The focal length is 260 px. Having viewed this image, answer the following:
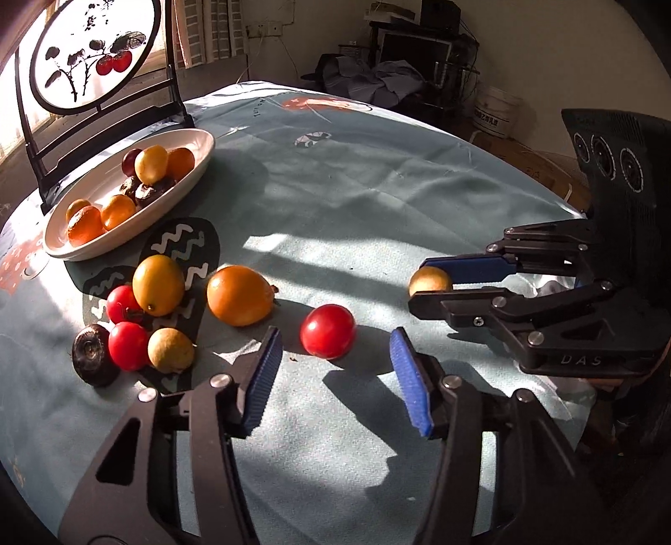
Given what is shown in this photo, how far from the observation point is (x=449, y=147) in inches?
13.38

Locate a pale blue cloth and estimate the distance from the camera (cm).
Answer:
(357, 201), 23.1 cm

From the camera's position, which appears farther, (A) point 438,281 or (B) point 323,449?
(A) point 438,281

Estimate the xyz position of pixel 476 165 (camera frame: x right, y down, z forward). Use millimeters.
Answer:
(201, -143, 309)

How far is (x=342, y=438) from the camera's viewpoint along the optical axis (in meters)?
0.110

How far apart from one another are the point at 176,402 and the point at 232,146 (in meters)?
0.334

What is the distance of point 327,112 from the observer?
38.2cm

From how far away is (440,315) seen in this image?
0.127 metres

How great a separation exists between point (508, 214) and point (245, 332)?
267 millimetres

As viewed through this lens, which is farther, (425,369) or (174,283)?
(174,283)

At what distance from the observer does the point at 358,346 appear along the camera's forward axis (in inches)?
5.71

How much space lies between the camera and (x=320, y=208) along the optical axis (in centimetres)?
22.2

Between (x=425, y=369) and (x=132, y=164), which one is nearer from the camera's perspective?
(x=425, y=369)

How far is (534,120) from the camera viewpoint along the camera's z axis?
869 mm

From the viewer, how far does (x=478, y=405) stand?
62 mm

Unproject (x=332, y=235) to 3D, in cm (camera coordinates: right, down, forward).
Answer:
(-0.3, -2.4, 20.3)

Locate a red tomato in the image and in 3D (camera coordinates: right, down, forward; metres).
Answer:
[328, 330], at (-0.004, 0.033, 0.126)

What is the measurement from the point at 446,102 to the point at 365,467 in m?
1.250

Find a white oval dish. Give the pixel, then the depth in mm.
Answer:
(201, 144), 277 mm

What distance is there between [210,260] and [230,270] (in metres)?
0.060
